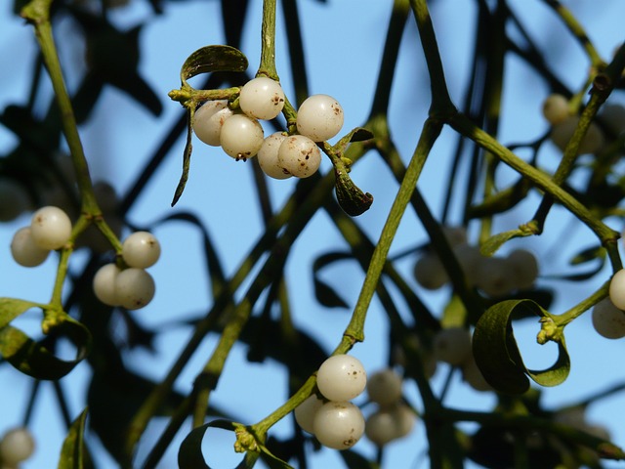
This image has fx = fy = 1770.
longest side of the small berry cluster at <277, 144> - 2.4 cm
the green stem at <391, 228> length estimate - 4.2 cm
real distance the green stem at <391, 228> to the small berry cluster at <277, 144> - 2.8 cm
